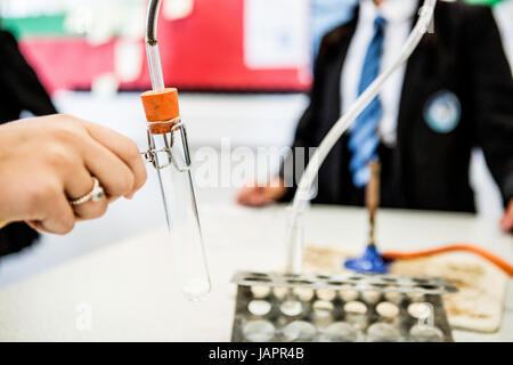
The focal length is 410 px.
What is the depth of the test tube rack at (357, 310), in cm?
46.1
